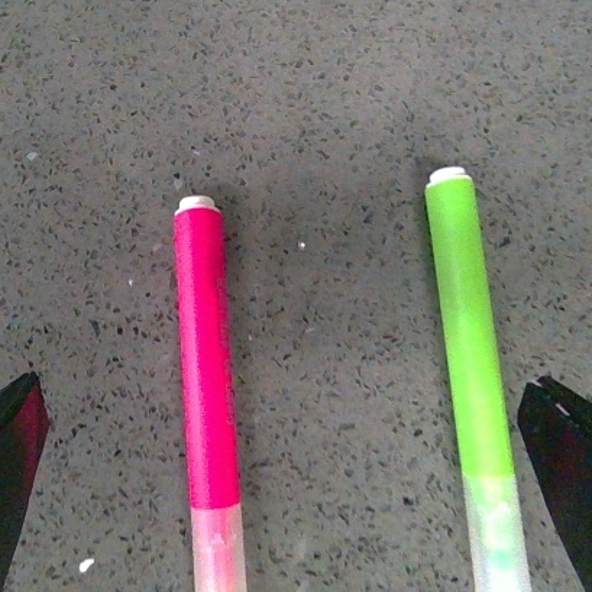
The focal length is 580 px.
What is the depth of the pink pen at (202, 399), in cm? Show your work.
True span ≈ 1.4 cm
Endpoints: (184, 401), (232, 398)
Span in pixels = √((232 − 184)² + (401 − 398)²) = 48 px
Distance from the camera = focal length × true span / span in pixels = 580 × 1.4 / 48 = 16.9 cm
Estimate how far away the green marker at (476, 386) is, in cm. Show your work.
True span ≈ 1.4 cm
Endpoints: (451, 390), (502, 383)
Span in pixels = √((502 − 451)² + (390 − 383)²) = 51 px
Distance from the camera = focal length × true span / span in pixels = 580 × 1.4 / 51 = 15.9 cm
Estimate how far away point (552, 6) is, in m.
0.21
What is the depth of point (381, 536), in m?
0.17
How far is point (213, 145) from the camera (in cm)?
20.4
